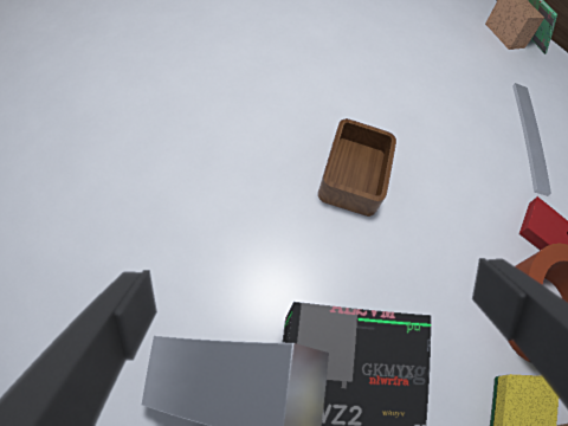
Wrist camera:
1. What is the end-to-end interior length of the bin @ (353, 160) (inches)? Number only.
2.8
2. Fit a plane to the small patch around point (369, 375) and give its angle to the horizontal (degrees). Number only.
0
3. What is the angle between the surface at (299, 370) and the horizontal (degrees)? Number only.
49
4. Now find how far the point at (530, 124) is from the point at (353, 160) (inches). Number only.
10.5
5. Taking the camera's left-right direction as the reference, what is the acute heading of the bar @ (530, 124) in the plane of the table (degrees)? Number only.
80
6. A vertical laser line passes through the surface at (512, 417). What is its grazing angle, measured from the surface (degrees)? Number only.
89
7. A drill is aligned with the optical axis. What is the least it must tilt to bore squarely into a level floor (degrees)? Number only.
26
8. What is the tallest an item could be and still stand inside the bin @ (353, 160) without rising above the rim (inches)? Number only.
1.0
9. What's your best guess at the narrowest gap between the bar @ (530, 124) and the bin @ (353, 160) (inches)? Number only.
7.5
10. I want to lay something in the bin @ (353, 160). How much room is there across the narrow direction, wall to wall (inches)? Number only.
1.9
